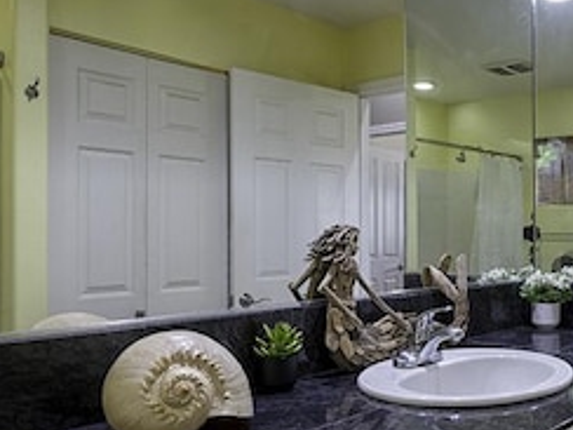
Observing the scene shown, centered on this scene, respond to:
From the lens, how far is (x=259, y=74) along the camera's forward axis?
4.69 ft

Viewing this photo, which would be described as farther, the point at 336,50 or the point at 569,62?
the point at 569,62

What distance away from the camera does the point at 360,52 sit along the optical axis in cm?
160

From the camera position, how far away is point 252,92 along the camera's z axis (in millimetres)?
1415

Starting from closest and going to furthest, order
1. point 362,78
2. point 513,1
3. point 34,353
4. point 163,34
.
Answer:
1. point 34,353
2. point 163,34
3. point 362,78
4. point 513,1

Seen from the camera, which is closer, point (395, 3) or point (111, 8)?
point (111, 8)

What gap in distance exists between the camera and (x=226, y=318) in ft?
4.28

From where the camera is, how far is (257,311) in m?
1.35

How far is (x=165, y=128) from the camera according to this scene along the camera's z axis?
131cm

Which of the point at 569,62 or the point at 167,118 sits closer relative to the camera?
the point at 167,118

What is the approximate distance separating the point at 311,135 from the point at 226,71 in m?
0.24

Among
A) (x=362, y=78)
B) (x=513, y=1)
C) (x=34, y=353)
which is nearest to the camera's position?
(x=34, y=353)

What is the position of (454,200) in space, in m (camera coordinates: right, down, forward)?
(0.54, -0.05, 1.94)

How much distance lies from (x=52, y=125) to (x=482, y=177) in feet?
4.34

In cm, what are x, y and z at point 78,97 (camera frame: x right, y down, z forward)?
(-33, -20, 123)

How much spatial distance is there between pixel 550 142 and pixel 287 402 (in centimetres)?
144

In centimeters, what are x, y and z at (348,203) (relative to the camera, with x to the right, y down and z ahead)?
(17, -3, 158)

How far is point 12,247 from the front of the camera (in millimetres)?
1161

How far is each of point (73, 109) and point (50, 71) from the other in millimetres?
66

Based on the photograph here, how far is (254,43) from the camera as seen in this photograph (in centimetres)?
143

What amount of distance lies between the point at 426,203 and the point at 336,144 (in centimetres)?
41

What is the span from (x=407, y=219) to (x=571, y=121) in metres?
0.83

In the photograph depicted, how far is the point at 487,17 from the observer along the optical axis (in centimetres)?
203
